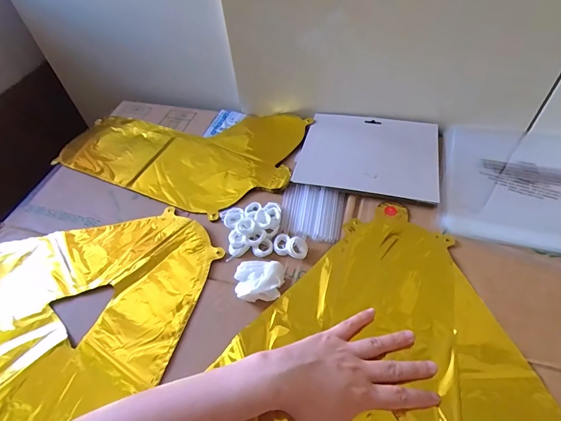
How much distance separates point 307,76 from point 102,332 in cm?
50.5

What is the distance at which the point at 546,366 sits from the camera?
0.34 m

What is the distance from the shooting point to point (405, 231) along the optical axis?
1.470 ft

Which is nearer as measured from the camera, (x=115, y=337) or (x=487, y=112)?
(x=115, y=337)

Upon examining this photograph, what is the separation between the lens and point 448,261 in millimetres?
415

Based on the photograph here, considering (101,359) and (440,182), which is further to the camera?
(440,182)

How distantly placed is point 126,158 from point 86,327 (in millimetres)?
294

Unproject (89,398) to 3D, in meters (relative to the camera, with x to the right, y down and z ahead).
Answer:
(-0.195, 0.191, 0.348)

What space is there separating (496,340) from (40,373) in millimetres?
473

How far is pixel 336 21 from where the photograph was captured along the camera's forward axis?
58.2cm

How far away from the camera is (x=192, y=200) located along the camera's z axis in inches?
19.60

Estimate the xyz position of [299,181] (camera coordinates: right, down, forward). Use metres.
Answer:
(0.027, -0.042, 0.501)

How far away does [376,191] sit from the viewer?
0.49 m

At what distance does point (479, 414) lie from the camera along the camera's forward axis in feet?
1.05

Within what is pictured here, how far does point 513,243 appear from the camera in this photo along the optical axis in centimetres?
43.2

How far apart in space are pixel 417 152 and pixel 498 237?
156 millimetres

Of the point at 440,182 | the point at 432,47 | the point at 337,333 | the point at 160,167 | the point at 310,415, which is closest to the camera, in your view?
the point at 310,415

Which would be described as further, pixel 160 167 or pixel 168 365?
pixel 160 167

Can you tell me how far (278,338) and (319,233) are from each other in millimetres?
143

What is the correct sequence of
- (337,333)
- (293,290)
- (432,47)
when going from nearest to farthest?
(337,333) < (293,290) < (432,47)

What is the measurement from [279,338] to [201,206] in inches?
8.41

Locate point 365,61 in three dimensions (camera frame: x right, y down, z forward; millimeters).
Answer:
(148, -261, 619)

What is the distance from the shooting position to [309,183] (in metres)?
0.50
